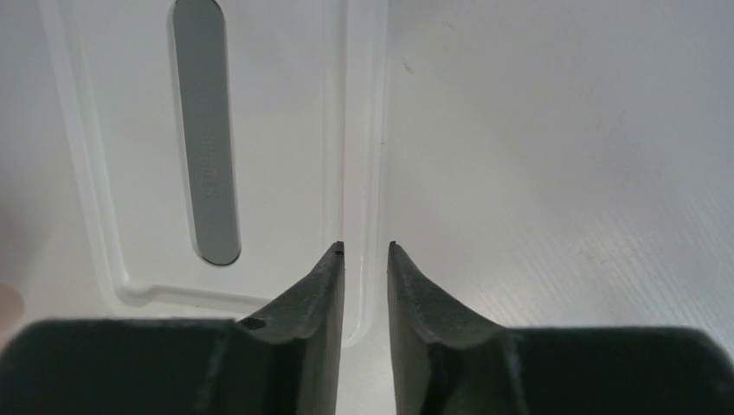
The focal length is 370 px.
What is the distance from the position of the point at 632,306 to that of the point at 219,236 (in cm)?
28.2

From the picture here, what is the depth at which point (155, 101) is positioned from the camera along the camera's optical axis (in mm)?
243

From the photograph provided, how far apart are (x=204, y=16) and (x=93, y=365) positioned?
0.245 m

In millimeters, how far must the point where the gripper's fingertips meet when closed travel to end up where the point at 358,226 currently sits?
100

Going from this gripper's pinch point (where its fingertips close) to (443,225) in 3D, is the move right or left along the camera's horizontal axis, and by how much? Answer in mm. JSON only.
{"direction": "right", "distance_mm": 49}

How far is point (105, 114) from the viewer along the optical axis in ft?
0.821

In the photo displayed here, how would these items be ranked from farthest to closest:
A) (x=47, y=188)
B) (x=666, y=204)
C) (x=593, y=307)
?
(x=47, y=188)
(x=593, y=307)
(x=666, y=204)

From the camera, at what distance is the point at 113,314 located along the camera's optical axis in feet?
0.997

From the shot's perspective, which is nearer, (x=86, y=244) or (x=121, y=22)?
(x=121, y=22)

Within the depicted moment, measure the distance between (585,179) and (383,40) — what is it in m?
0.145

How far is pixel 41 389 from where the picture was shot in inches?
1.19

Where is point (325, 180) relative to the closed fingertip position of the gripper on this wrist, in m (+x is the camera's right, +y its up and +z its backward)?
(-0.028, 0.035, -0.094)

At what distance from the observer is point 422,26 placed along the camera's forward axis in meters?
0.210

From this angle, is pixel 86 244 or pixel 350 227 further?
pixel 86 244

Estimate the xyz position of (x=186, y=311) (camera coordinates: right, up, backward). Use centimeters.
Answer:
(-14.4, -8.1, -29.0)

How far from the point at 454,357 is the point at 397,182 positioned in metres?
0.196

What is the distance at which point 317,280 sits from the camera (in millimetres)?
103

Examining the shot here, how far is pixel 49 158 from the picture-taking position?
0.269 meters

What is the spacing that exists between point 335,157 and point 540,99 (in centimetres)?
12.6

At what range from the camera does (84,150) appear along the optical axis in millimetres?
261

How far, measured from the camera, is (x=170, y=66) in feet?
0.773

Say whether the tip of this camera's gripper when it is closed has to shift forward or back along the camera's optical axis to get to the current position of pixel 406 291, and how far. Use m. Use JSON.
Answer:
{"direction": "back", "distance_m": 0.055}

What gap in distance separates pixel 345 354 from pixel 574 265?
0.173m

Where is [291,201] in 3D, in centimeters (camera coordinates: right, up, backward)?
(-5.3, 0.5, -25.1)

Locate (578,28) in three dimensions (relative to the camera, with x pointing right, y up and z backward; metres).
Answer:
(0.112, 0.097, -0.199)

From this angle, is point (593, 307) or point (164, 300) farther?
point (164, 300)

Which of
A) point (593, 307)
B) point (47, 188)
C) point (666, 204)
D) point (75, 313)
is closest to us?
point (666, 204)
